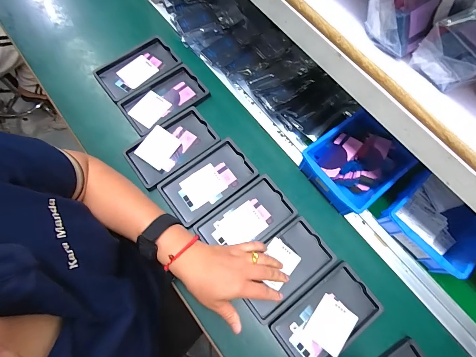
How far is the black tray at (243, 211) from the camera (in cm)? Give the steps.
Opposite edges: (205, 242), (277, 186)
Real size ≈ 15.6 cm
Size in pixels = √((277 − 205)² + (242 − 186)²) = 91 px
Focal length ≈ 270 px
Depth = focal length × real size / size in pixels = 270 × 15.6 / 91 = 46.3 cm
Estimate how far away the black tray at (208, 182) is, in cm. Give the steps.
Opposite edges: (173, 211), (246, 156)
Real size ≈ 16.4 cm
Size in pixels = √((246 − 173)² + (211 − 156)²) = 91 px
Depth = focal length × real size / size in pixels = 270 × 16.4 / 91 = 48.7 cm
